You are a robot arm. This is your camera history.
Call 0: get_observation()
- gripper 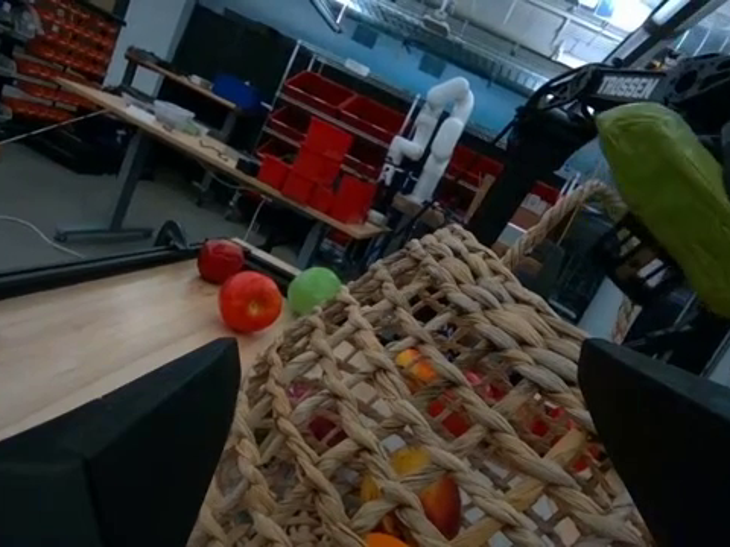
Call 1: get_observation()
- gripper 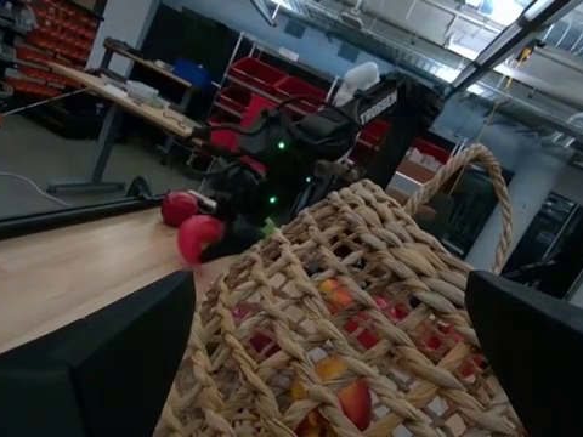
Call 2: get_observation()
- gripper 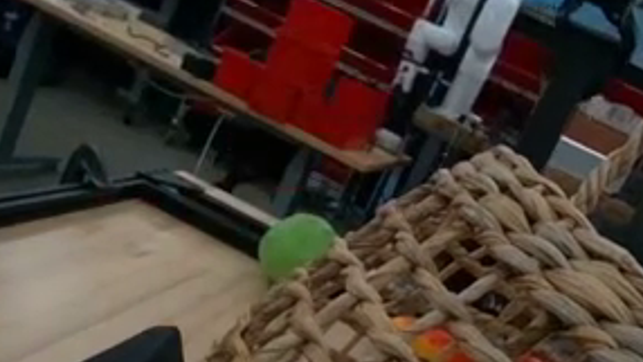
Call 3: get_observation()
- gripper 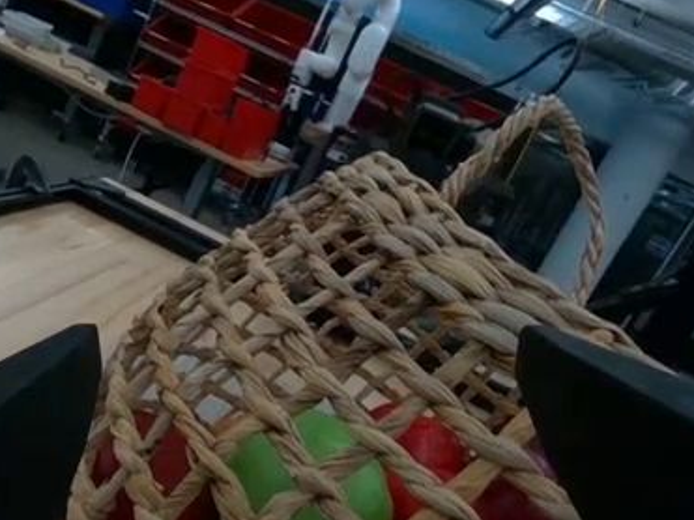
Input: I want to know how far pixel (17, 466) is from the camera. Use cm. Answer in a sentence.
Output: I'd say 7.3 cm.
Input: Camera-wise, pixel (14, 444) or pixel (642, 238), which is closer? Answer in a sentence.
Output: Pixel (14, 444) is closer.
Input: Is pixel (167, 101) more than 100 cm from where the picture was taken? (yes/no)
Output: Yes.
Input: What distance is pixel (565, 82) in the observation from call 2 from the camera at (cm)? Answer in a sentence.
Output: It's 78.1 cm away.
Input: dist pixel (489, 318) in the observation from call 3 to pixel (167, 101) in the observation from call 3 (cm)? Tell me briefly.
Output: Estimated: 230.5 cm.
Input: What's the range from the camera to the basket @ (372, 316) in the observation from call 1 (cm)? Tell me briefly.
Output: Estimated at 15.9 cm.
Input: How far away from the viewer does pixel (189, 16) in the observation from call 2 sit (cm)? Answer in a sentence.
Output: I'd say 412.0 cm.
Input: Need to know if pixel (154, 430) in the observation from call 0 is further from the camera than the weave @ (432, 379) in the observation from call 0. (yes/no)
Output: No.
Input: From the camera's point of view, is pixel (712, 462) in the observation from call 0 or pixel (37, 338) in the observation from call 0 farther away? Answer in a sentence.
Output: Pixel (37, 338) in the observation from call 0 is deeper.
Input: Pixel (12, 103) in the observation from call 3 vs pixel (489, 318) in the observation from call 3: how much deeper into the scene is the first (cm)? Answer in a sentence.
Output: It's 387.0 cm farther away.
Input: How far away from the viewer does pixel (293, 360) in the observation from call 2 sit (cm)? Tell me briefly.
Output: Roughly 20.8 cm from the viewpoint.
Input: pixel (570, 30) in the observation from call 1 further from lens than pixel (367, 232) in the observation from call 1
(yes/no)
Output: Yes.
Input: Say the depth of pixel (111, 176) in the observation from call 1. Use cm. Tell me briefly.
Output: 331.9 cm or so.
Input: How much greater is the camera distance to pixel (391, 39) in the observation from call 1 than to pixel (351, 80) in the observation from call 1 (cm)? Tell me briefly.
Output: Roughly 229.7 cm.
